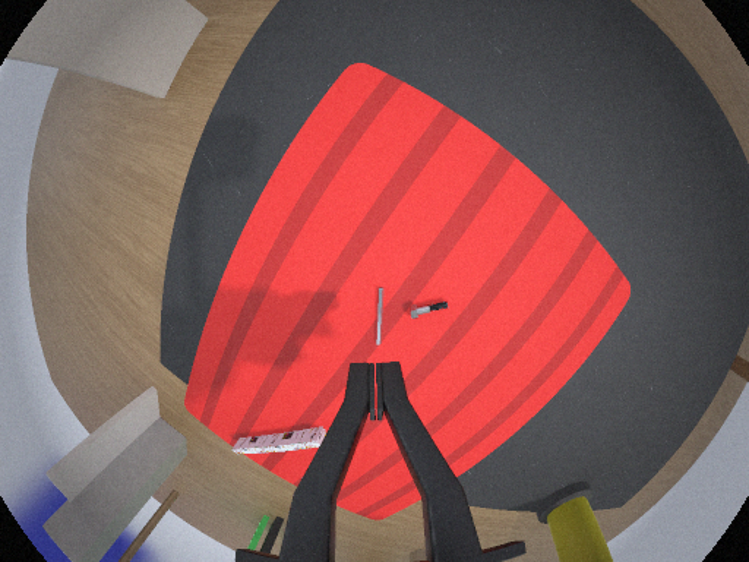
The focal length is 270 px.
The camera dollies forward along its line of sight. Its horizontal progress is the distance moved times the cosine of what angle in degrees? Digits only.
75

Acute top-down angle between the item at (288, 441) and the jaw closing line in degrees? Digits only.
23

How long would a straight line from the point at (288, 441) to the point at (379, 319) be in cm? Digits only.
15.7

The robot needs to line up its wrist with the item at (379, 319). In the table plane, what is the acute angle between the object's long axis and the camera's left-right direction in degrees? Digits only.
88

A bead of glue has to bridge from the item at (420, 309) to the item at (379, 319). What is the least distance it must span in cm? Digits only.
1.8

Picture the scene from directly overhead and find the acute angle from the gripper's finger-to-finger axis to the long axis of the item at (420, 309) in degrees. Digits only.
13

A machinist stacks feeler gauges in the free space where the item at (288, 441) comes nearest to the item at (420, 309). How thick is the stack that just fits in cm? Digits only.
14.1

